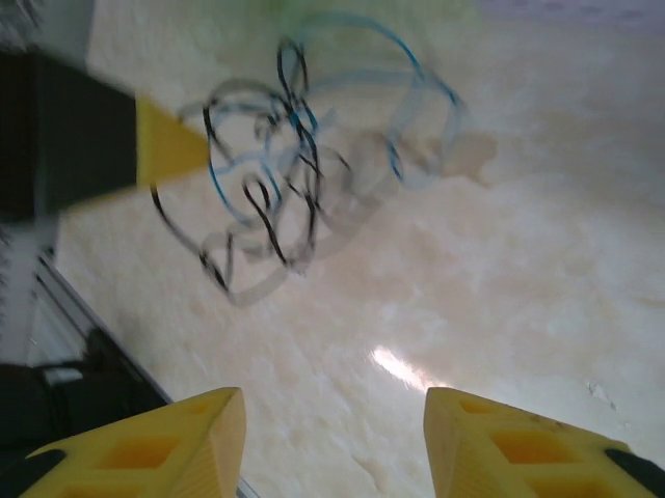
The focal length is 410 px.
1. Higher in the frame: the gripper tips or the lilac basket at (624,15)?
the lilac basket at (624,15)
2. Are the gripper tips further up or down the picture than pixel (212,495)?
up
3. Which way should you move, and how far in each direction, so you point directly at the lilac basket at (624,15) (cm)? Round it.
right by 12, up by 9
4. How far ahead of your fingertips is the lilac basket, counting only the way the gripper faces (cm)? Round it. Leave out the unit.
13
